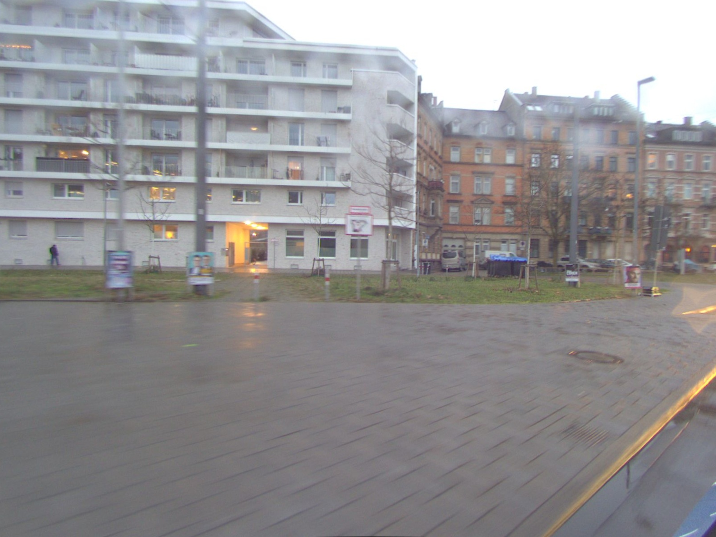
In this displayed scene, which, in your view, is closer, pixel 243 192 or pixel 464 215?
pixel 243 192

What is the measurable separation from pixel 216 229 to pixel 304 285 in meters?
23.0

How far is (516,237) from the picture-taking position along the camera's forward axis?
54.6m

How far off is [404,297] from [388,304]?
83.1 inches

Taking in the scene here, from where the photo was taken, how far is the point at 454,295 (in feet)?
48.0

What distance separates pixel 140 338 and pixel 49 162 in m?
37.0

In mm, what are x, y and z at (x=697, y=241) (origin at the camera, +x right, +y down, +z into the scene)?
(44179, -3402, 56234)

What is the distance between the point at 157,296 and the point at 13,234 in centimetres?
3388

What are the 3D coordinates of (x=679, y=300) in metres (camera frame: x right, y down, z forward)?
(11.73, 1.13, 15.84)

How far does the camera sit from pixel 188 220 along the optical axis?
3760cm

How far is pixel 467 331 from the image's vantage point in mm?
8015

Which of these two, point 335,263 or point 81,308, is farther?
point 335,263

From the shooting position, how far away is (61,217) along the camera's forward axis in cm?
3713

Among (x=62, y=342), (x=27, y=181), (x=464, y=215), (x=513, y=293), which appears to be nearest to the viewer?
(x=62, y=342)

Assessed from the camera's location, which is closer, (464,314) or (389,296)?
(464,314)

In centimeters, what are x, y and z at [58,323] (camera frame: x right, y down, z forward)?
(-530, 93, 807)

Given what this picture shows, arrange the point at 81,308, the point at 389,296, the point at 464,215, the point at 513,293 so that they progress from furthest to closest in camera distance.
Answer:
the point at 464,215
the point at 513,293
the point at 389,296
the point at 81,308

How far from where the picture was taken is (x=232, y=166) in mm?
38256

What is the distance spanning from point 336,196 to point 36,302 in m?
28.4

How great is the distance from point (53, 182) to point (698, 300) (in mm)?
43353

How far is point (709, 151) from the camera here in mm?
55948

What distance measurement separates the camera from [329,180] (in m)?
37.0

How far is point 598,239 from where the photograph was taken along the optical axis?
182ft
